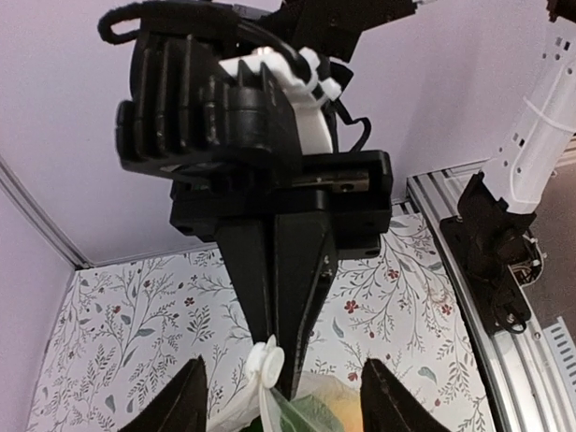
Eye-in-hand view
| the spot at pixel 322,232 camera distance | 0.119 m |
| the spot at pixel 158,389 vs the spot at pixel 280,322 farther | The spot at pixel 158,389 |
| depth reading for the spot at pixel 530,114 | 0.230 m |
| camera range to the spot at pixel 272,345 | 0.113 m |
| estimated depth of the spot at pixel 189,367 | 0.084 m |
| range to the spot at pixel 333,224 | 0.145 m |
